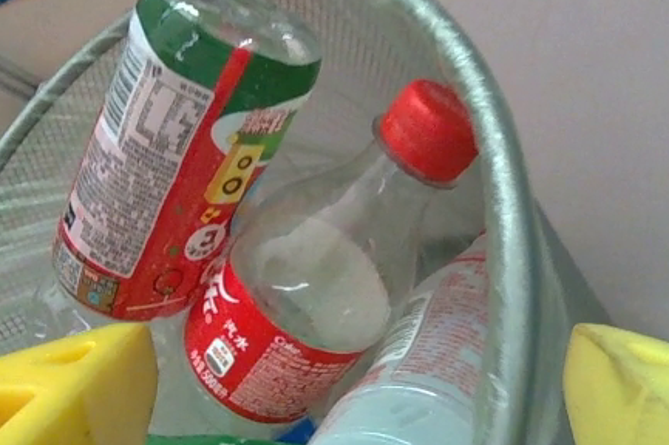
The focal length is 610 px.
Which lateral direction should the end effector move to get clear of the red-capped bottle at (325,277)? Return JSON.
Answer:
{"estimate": "right"}
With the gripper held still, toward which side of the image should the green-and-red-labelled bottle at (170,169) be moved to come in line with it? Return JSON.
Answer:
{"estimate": "right"}
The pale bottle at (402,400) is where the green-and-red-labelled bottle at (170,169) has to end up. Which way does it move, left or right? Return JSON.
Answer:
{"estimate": "right"}
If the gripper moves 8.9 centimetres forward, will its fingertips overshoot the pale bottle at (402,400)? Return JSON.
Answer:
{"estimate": true}
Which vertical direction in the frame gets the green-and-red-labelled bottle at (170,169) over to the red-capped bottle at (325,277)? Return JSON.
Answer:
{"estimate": "down"}
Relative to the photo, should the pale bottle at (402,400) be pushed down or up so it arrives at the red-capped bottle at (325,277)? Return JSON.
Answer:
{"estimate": "up"}
